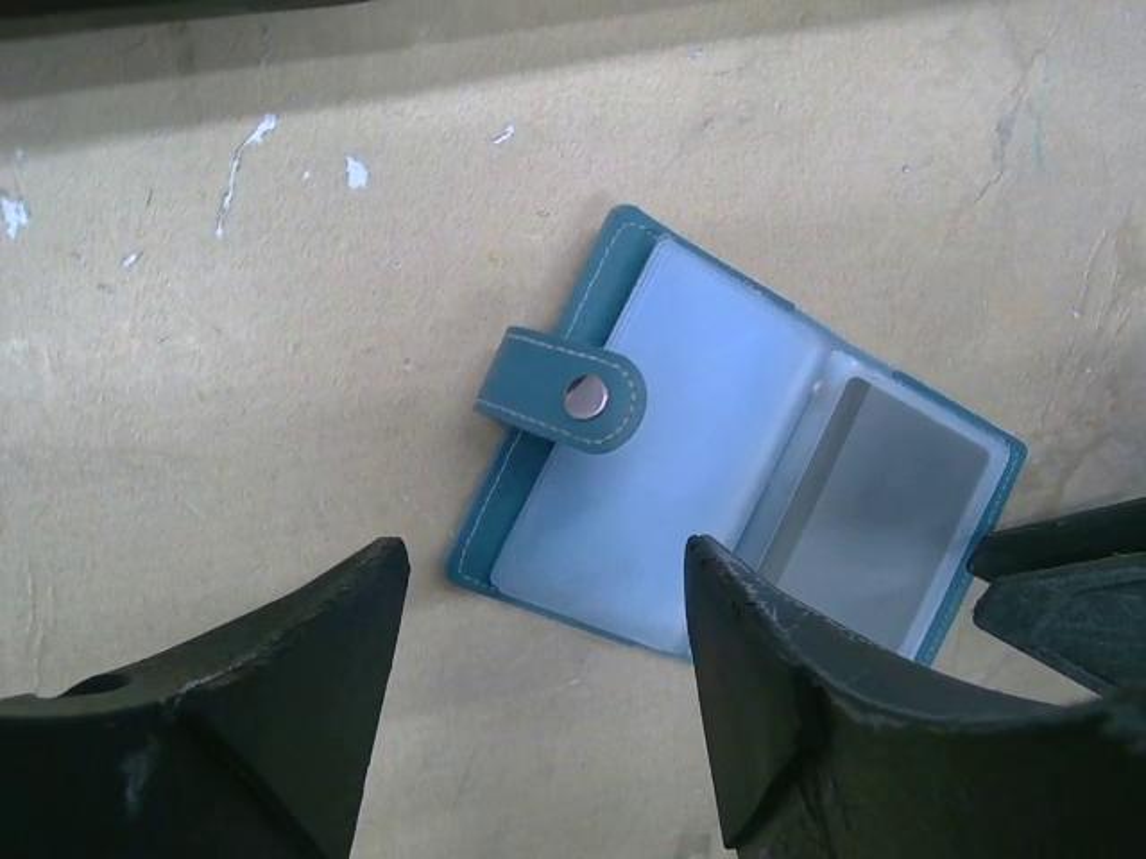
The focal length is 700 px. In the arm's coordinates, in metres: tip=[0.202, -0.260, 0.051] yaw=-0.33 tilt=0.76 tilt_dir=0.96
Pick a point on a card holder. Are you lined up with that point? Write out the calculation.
Card holder: at (686, 407)
Going straight down, the gripper lands at: (521, 526)
Offset right in the image ≈ 0.043 m
Offset up in the image ≈ 0.029 m
Image right, in the arm's axes = (cos(yaw), sin(yaw)) = (cos(-0.33), sin(-0.33)) = (0.946, -0.324)
Image up, in the arm's axes = (-sin(yaw), cos(yaw)) = (0.324, 0.946)
Move = offset right × image right + offset up × image up = 0.043 × (0.946, -0.324) + 0.029 × (0.324, 0.946) = (0.050, 0.014) m
Target = tip + move = (0.202, -0.260) + (0.050, 0.014) = (0.252, -0.246) m
Length of the move = √(0.050² + 0.014²) = 0.052 m
Lined up (within 0.02 m)? 0.052 ≥ 0.02, so no
